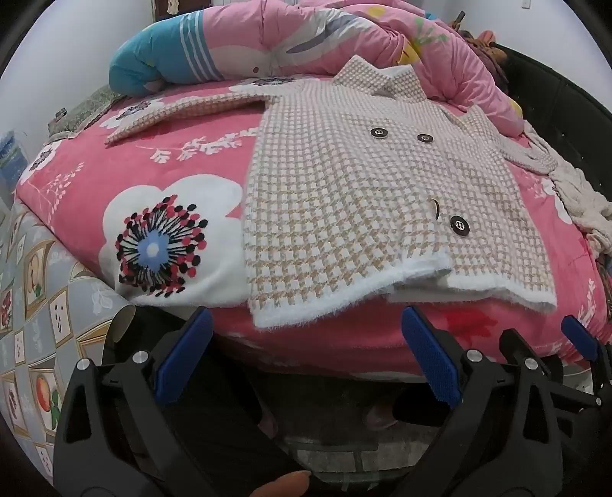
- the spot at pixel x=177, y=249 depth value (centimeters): 21.2
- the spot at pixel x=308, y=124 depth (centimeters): 33.2
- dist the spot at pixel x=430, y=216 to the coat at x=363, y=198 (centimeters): 6.7
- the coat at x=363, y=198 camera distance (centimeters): 22.0
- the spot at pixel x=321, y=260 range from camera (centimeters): 20.1
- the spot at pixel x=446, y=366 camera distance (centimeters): 6.4
